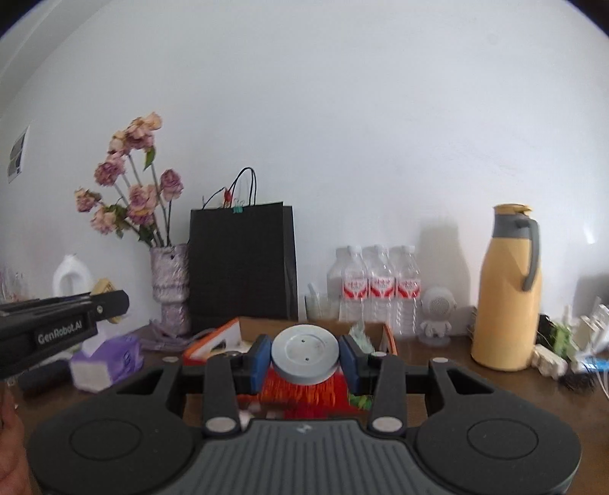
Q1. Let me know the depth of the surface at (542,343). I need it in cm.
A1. 45.0 centimetres

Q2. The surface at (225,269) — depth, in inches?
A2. 24.9 inches

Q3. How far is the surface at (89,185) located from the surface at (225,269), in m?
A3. 0.780 metres

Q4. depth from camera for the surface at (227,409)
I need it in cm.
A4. 6.2 centimetres

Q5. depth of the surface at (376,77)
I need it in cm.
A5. 59.6 centimetres

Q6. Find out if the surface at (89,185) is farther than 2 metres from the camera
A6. no

